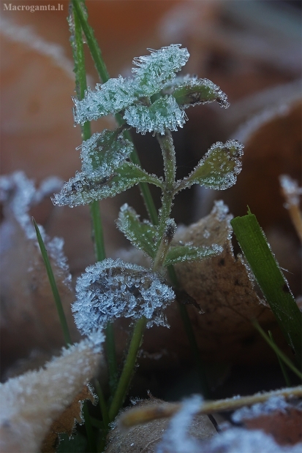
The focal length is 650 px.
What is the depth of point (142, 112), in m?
0.056
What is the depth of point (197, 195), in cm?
8.5
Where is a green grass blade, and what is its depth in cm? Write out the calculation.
Pixel: (53, 286)
Edge pixels: (34, 218), (70, 344)
Size in the image = √((70 − 34)² + (344 − 218)²) = 131 px
Physical size ≈ 1.4 cm
Distance = focal length × physical size / size in the image = 650 × 1.4 / 131 = 6.9 cm
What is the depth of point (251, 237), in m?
0.061
